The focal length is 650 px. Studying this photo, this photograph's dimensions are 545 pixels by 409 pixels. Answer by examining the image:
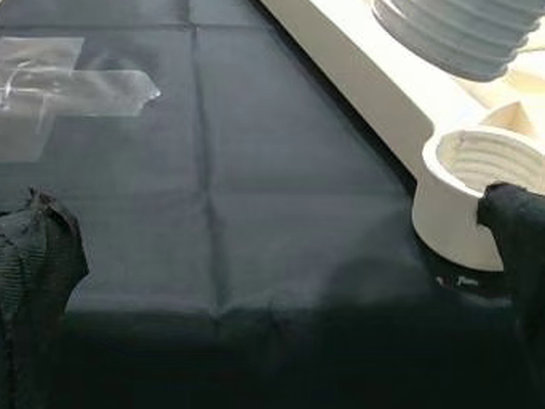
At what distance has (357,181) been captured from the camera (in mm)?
302

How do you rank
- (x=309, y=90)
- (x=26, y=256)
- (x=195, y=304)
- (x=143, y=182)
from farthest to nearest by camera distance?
(x=309, y=90)
(x=143, y=182)
(x=195, y=304)
(x=26, y=256)

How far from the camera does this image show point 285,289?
24.3 cm

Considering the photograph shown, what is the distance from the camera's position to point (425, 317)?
239 mm

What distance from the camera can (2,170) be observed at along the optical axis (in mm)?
289

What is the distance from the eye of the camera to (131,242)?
10.16 inches

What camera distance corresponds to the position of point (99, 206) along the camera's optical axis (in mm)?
275

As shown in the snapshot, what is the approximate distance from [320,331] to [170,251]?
0.066 metres

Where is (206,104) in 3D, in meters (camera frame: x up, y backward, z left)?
(0.055, -0.354, 0.036)

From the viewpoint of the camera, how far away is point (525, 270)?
0.309 ft

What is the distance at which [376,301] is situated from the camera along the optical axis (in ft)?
0.795

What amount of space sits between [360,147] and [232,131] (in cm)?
6.5

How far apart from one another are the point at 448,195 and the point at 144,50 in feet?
0.769

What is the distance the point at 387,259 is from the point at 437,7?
0.100 meters

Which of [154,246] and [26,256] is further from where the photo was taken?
[154,246]

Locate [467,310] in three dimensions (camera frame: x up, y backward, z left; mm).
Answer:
(-38, -241, -70)

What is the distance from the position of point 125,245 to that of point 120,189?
38 millimetres

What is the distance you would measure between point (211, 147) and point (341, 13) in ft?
0.442

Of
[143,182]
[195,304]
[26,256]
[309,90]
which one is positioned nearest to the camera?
[26,256]

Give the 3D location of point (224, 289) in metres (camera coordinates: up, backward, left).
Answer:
(-0.031, -0.241, 0.018)

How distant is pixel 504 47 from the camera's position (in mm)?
208

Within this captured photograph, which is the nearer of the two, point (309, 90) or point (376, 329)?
point (376, 329)

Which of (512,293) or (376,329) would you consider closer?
(512,293)
